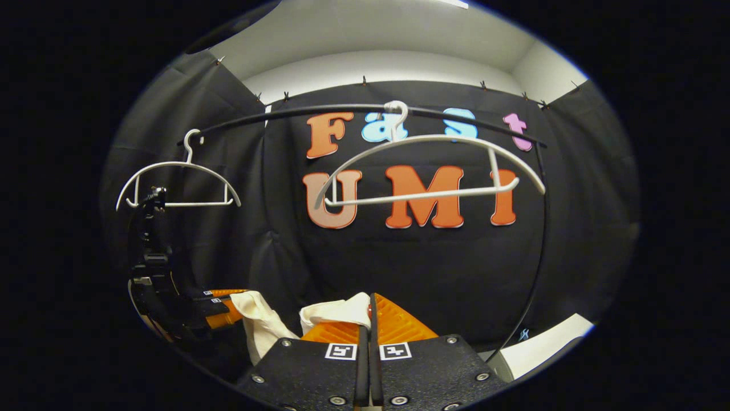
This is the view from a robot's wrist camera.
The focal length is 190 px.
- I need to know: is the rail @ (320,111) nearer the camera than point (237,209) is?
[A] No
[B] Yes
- [B] Yes
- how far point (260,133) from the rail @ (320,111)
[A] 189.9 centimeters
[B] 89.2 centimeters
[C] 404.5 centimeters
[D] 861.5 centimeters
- [B] 89.2 centimeters
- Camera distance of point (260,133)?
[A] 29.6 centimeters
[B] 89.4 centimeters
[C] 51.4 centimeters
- [B] 89.4 centimeters
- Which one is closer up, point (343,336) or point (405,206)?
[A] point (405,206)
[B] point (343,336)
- [B] point (343,336)
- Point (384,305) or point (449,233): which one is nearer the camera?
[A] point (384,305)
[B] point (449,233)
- [A] point (384,305)
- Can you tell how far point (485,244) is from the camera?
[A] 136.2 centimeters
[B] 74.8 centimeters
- [B] 74.8 centimeters
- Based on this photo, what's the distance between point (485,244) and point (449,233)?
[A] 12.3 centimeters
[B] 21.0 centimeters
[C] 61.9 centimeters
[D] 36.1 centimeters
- [B] 21.0 centimeters
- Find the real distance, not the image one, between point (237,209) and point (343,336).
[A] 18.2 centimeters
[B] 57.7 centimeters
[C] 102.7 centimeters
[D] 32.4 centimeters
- [C] 102.7 centimeters
